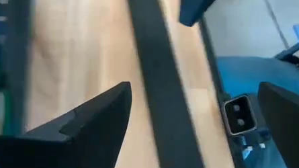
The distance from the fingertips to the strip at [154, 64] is 19cm.
